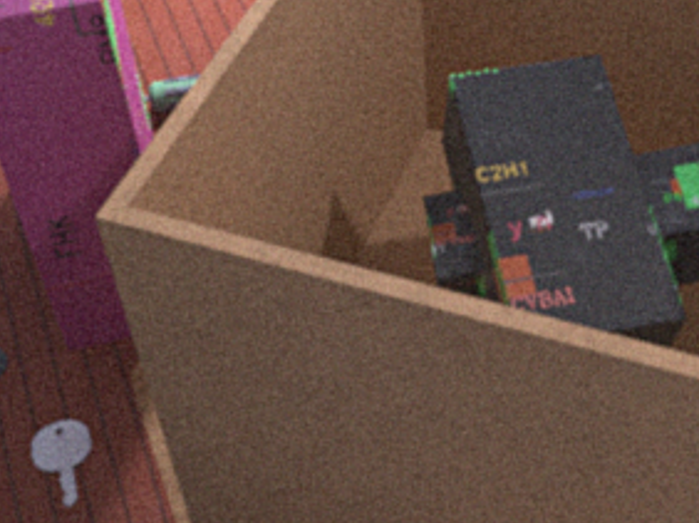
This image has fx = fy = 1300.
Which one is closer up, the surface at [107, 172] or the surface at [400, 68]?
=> the surface at [107, 172]
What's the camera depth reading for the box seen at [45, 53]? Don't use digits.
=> fifty-six centimetres
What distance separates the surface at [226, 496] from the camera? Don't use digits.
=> fifty-eight centimetres
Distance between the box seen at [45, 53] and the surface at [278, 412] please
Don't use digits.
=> eighteen centimetres
